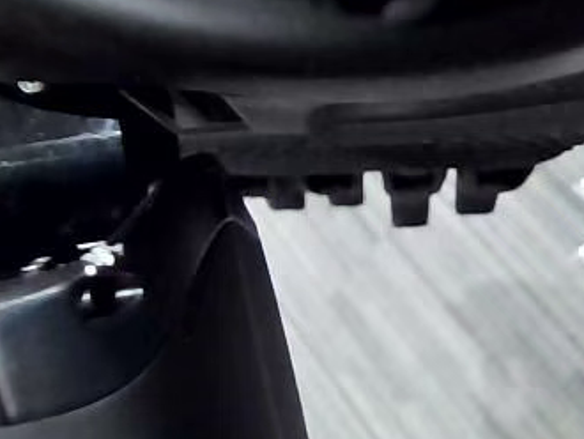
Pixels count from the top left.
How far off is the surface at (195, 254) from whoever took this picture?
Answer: Roughly 2.5 in from the viewpoint.
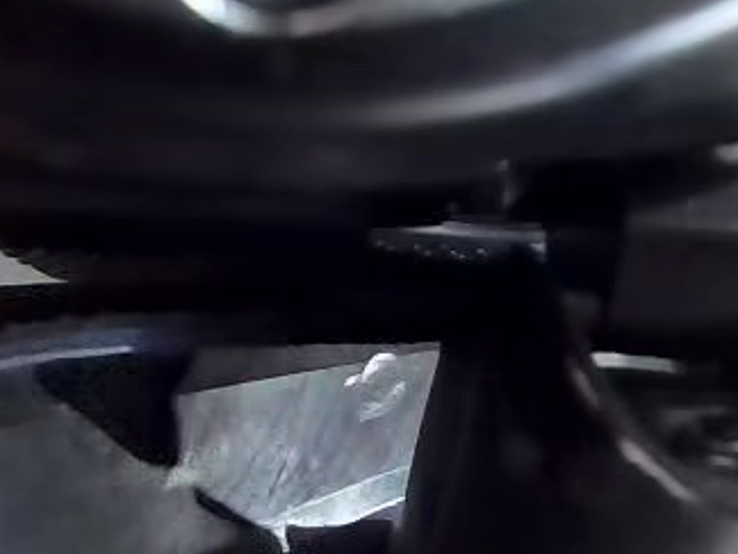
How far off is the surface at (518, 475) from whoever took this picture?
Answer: Roughly 2.2 in from the viewpoint.
